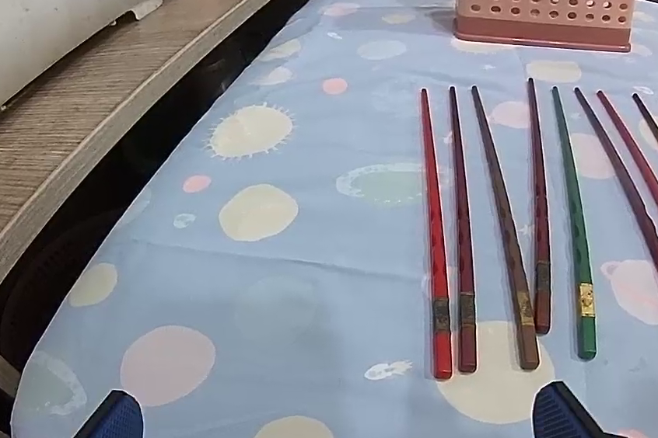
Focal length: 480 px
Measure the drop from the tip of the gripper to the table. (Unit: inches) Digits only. 2.6
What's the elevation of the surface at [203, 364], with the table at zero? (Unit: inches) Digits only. 0.0
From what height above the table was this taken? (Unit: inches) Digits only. 7.3
